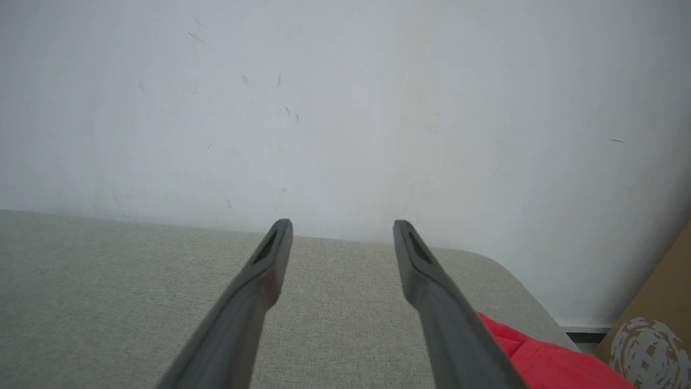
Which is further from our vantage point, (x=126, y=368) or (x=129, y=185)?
(x=129, y=185)

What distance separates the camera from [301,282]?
360mm

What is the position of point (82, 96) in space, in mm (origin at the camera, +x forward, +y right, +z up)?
(510, -525, 195)

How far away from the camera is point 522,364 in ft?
0.826

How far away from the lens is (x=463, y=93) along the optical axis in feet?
1.637

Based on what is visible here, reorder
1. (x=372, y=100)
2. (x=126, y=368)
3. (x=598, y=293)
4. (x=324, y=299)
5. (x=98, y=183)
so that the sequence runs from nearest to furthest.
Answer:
(x=126, y=368) → (x=324, y=299) → (x=372, y=100) → (x=98, y=183) → (x=598, y=293)

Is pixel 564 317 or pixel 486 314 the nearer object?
pixel 486 314

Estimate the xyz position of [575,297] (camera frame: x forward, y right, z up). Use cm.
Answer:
(70.1, 62.8, -28.2)

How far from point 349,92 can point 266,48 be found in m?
0.165

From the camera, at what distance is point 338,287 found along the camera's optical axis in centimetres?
36.0

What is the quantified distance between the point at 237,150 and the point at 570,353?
603mm

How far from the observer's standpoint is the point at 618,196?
1.903 feet

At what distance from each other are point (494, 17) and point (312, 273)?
52.2 centimetres

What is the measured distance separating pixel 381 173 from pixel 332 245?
0.196 m

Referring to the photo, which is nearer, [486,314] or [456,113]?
[486,314]

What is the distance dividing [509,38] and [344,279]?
50.0 centimetres

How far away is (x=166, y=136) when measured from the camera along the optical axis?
0.543m

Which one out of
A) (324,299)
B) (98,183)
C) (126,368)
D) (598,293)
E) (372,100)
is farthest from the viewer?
(598,293)

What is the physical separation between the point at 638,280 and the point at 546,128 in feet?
1.833

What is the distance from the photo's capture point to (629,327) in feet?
1.974

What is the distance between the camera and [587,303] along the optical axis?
709mm

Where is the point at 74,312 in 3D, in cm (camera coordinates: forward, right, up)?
(27.2, -29.1, -12.7)

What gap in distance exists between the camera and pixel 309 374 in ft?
0.805
